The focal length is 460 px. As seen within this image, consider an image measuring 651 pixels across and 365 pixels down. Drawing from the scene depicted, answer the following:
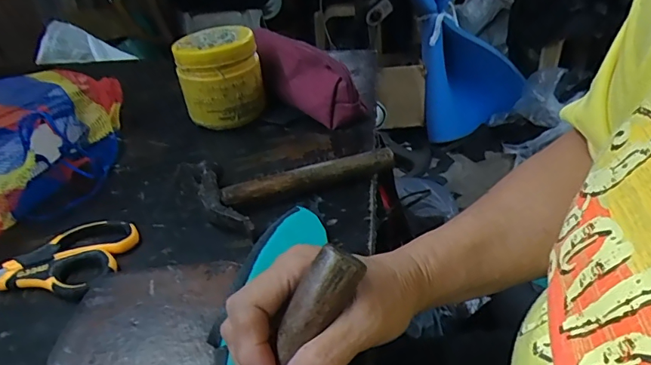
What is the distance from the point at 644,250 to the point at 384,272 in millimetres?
130

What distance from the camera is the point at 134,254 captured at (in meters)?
0.396

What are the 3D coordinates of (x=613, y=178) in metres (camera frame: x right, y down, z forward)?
(0.123, -0.002, 0.197)

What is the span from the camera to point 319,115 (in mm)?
537

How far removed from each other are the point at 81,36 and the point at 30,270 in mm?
702

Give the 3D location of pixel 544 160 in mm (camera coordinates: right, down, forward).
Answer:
(166, -17, 349)

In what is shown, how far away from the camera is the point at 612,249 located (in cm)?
18.4

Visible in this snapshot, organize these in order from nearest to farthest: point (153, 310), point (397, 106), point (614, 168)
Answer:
point (614, 168) → point (153, 310) → point (397, 106)

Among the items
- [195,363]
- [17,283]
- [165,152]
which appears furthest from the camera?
[165,152]

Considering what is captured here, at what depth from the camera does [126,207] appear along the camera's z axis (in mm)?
449

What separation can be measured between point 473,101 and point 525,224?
1.516 m

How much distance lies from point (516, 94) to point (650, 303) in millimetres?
1720

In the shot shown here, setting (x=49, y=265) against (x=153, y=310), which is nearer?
(x=153, y=310)

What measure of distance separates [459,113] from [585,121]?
4.817ft

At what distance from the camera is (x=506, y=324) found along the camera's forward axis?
16.93 inches

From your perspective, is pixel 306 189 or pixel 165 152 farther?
pixel 165 152

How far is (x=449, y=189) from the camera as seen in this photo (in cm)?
158.9

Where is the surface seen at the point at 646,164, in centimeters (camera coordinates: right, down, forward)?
(12.7, -0.7, 18.2)

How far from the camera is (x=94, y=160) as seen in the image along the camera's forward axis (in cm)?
51.4

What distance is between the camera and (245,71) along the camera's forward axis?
0.519 metres

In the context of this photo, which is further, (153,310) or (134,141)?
(134,141)

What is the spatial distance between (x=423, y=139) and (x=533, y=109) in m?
0.400

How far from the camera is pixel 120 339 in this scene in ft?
1.008
